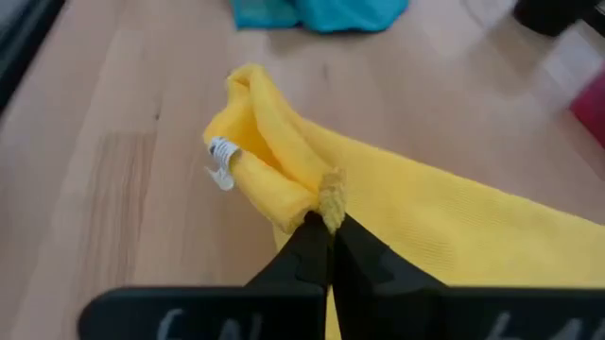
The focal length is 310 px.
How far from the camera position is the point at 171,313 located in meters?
0.04

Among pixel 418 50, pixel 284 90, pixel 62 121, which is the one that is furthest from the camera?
pixel 418 50

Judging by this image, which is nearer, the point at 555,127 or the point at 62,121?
the point at 62,121

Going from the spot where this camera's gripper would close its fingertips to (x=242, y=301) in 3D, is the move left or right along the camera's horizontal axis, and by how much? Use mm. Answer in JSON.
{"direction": "left", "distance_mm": 17}

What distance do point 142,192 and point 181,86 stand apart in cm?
9.7

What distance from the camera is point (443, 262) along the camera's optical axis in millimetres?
185

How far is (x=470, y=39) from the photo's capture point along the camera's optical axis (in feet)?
1.22

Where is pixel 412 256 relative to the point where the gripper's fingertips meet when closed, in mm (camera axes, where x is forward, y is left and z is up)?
(75, -55, -33)

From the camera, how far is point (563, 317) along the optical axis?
0.113ft

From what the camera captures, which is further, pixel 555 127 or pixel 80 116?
pixel 555 127

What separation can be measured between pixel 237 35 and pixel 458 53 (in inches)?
9.75

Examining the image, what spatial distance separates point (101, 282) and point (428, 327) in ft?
0.55

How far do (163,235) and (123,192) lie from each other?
3.9 centimetres

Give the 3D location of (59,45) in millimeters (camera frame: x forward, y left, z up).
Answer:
(242, 195, 100)

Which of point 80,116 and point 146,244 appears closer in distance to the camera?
point 146,244

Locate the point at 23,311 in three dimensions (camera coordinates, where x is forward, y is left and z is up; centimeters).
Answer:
(14.2, 13.1, -6.5)

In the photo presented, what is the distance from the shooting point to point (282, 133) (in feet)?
0.41

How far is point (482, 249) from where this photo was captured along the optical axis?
19.4 centimetres

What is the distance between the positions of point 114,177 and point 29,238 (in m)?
0.05

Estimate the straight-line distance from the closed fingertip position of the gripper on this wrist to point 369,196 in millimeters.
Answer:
93

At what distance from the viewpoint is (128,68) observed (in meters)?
0.24

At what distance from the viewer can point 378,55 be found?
31.6 centimetres

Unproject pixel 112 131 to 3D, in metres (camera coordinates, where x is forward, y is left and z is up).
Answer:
(0.206, 0.130, 0.027)

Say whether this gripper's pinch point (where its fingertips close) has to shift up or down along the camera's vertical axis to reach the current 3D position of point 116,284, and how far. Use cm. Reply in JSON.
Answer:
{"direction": "down", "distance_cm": 3.9}

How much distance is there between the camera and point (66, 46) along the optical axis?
0.799 ft

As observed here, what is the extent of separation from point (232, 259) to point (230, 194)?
0.04 metres

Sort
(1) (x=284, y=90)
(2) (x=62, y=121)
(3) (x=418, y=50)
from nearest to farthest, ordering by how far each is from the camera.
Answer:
(2) (x=62, y=121) < (1) (x=284, y=90) < (3) (x=418, y=50)
